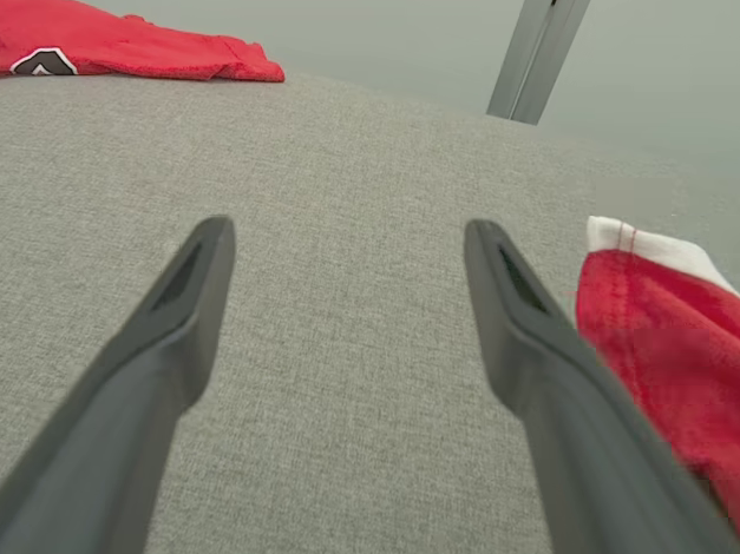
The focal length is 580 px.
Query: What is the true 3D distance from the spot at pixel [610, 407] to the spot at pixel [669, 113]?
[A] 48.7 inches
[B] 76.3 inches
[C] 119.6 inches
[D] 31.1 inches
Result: D
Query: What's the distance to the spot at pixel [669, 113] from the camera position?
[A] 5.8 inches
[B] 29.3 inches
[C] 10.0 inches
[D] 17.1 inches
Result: B
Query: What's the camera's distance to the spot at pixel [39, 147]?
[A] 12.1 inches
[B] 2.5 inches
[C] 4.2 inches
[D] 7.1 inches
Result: A
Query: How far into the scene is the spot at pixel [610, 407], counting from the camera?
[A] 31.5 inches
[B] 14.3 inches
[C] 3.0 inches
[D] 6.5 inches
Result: C
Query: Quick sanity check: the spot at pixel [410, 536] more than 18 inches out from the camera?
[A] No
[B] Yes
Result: A
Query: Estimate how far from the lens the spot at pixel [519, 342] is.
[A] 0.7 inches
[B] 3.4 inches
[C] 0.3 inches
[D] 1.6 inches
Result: B
